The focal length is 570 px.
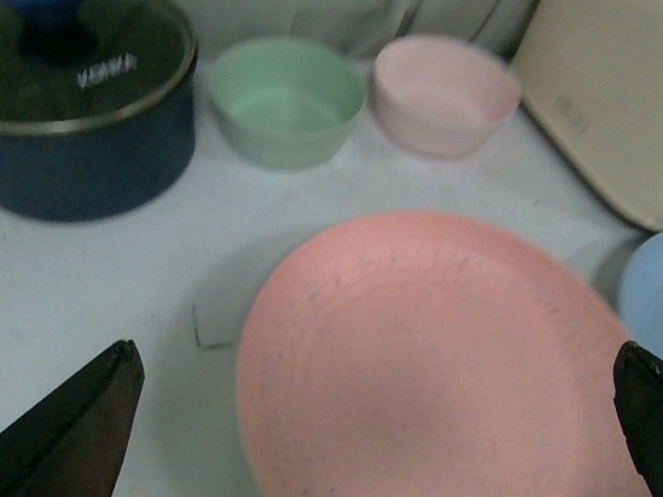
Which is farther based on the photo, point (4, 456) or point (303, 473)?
point (303, 473)

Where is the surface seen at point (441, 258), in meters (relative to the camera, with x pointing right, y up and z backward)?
(0.072, -0.006, -0.374)

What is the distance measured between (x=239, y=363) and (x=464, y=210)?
222mm

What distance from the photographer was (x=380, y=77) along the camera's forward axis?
47.2 cm

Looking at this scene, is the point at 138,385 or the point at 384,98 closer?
the point at 138,385

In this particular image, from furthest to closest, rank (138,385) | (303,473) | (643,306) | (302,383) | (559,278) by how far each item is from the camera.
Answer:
1. (643,306)
2. (559,278)
3. (302,383)
4. (303,473)
5. (138,385)

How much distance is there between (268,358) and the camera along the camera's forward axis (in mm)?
308

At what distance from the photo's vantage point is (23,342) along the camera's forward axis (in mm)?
312

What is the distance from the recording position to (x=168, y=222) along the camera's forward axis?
38.1 centimetres

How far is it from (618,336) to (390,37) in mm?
307

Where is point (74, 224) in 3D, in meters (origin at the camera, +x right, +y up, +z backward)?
(-0.169, 0.016, -0.368)

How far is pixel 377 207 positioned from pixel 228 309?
139 millimetres

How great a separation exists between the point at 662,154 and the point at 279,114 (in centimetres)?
28.6

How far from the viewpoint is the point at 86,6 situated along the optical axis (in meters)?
0.346

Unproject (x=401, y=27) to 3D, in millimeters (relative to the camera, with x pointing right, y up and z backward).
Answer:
(62, 194, -494)

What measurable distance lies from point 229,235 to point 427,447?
182mm

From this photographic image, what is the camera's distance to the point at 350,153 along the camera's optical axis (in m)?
0.452

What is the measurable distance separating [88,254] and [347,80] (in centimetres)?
23.8

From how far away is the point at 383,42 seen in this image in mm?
496

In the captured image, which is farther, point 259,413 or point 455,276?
point 455,276

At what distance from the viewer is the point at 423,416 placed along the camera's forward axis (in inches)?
12.28

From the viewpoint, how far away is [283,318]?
1.065ft

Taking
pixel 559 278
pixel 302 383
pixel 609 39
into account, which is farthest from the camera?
pixel 609 39
